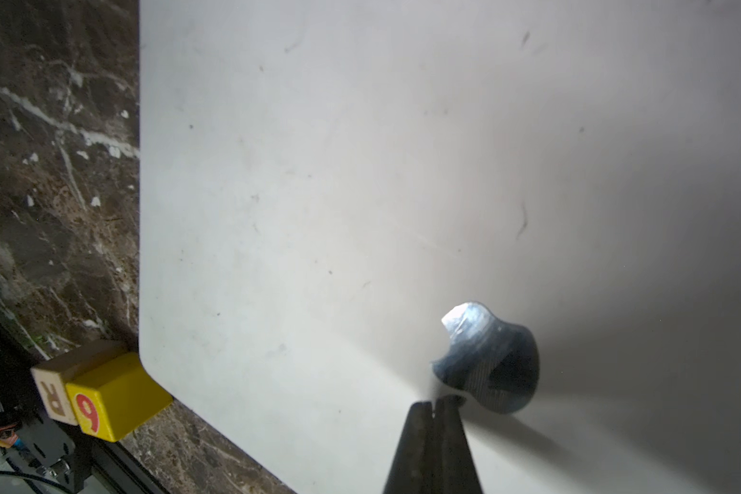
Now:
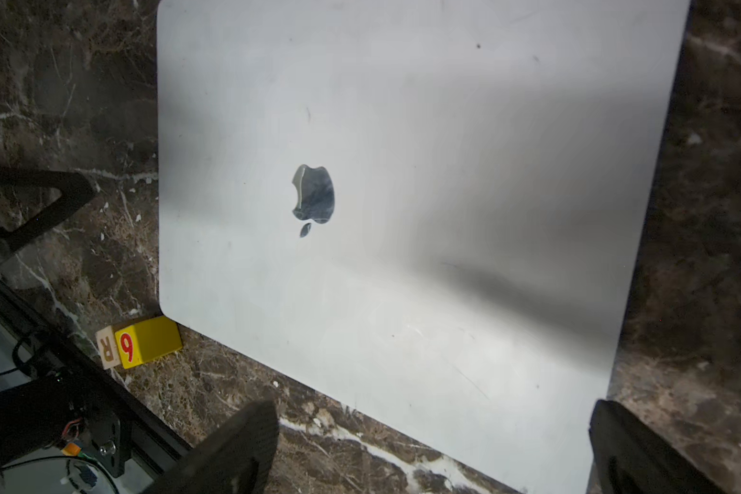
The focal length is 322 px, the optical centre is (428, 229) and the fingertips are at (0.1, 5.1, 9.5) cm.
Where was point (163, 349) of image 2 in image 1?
[145, 417]
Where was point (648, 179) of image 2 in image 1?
out of view
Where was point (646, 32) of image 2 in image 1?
out of view
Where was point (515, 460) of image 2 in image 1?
out of view
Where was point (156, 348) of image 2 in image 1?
[134, 417]
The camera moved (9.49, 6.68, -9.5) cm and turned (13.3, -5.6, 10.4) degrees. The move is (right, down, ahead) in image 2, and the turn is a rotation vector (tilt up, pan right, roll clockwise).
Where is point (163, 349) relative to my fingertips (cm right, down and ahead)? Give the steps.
Match in image 1: (145, 417)
Lens distortion: small
Without the rotation = (145, 417) rotated by (-13.3, 5.6, -10.4) degrees = (196, 569)
Parallax in y = 569 - 349 = 220 px
Pixels from centre = 569 - 229 = 340 px
Depth = (focal length · move down - pixels from centre · move ahead) / parallax = (322 · 6.68 - 340 · (-9.5)) / 220 = (2150.96 - (-3230)) / 220 = 5380.96 / 220 = 24.5 cm
Right of the camera ≈ -20.3 cm
Down from the camera ≈ 8.6 cm
From the fingertips = (right, down, depth) - fingertips = (-20.3, 8.6, 24.5) - (0.1, 5.1, 9.5) = (-20.4, 3.5, 15.0) cm
Between the fingers? no
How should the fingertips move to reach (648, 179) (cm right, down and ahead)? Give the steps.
Match in image 1: out of view, so can't triangulate
Depth by eye ≈ 12.2 cm
Right of the camera = (x - centre x) · depth / focal length = (648 - 428) · 12.2 / 322 = 8.3 cm
Down from the camera = (y - centre y) · depth / focal length = (179 - 229) · 12.2 / 322 = -1.9 cm
From the fingertips = (right, down, depth) - fingertips = (8.3, -1.9, 12.2) - (0.1, 5.1, 9.5) = (8.2, -7.0, 2.7) cm
Between the fingers? no
